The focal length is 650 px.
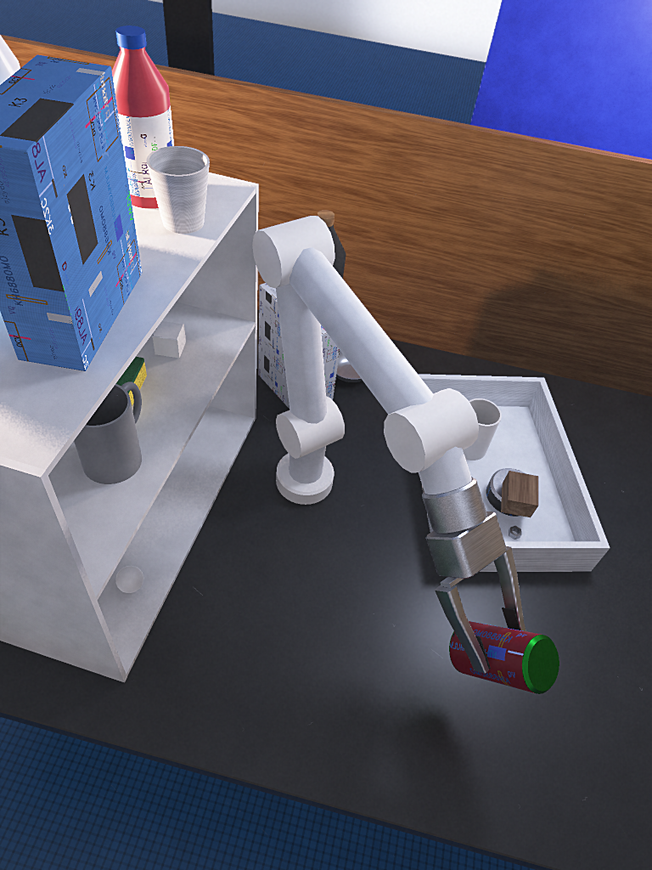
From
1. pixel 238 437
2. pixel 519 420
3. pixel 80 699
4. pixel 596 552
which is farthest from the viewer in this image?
pixel 519 420

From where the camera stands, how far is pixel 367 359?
0.771m

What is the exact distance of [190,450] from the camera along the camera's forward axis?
1.149 metres

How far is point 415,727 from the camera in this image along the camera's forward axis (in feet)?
2.897

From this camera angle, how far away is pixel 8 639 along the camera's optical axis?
893 millimetres

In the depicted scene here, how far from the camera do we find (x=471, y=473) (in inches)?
46.41

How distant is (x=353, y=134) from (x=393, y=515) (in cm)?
77.8

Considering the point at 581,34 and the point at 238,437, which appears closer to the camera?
the point at 238,437

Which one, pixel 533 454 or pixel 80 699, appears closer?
pixel 80 699

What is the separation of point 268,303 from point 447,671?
0.667m

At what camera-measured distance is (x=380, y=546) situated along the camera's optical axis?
1065 millimetres

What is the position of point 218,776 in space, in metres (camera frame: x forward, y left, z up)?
(0.833, 0.138, -0.440)

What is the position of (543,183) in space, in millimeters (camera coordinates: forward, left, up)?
(1297, -438, 506)

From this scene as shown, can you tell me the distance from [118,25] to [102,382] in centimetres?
499.1

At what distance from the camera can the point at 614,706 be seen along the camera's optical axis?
0.927 meters

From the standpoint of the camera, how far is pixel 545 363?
1621mm

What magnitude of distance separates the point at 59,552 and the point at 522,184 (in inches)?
44.57
